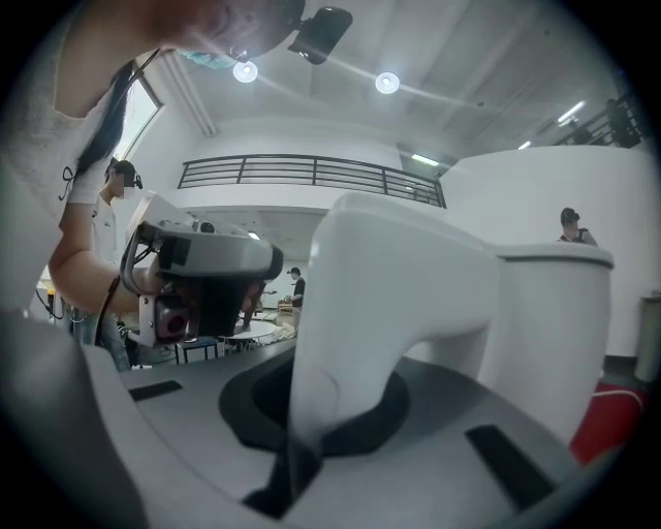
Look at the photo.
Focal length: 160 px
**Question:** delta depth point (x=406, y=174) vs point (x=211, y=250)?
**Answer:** Point (x=406, y=174) is farther from the camera than point (x=211, y=250) by 2.81 m.

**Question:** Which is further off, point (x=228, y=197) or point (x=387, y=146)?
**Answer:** Depth comparison of point (x=228, y=197) and point (x=387, y=146): the farther is point (x=387, y=146).

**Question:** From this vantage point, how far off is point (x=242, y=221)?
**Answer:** Relative to the camera, point (x=242, y=221) sits at a depth of 3.06 m.

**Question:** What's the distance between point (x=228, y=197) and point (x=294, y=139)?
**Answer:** Measured in 3D, the distance from point (x=228, y=197) to point (x=294, y=139) is 1.79 m.

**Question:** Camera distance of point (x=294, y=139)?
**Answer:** From the viewpoint of this photo, point (x=294, y=139) is 2.70 m away.

